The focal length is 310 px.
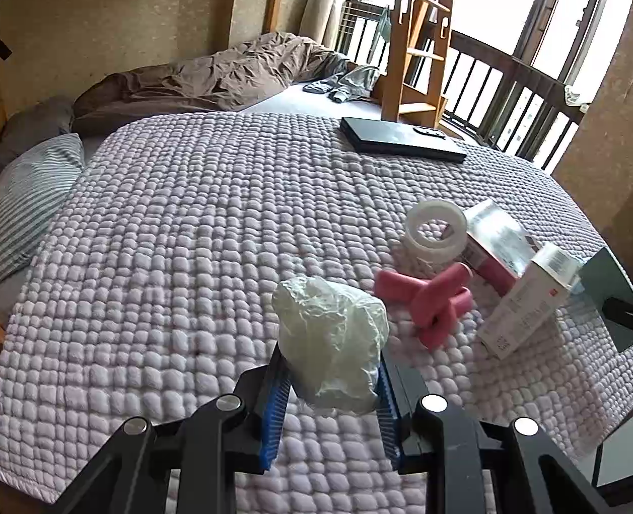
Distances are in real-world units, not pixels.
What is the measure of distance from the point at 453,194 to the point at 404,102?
55.07 inches

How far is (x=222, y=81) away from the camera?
137.3cm

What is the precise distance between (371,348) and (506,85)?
2.117 m

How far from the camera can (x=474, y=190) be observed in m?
0.334

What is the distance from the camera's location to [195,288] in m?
0.187

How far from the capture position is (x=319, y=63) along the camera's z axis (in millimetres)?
1640

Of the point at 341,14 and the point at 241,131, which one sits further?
the point at 341,14

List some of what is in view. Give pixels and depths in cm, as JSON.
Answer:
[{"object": "crumpled white plastic bag", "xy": [332, 337], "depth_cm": 9.5}]

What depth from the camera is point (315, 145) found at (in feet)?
1.076

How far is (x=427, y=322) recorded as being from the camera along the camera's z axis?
0.538 feet

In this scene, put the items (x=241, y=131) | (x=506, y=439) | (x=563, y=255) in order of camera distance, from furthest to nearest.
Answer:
(x=241, y=131)
(x=563, y=255)
(x=506, y=439)

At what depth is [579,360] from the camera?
0.193m

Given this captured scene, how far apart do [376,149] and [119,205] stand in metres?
0.270

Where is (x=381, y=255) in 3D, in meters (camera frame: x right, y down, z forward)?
(0.049, -0.001, 0.230)

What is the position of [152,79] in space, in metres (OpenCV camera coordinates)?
(-0.838, -0.911, 1.237)

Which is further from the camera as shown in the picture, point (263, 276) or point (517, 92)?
point (517, 92)

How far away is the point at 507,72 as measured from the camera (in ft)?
4.672

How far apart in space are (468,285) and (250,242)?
172 mm
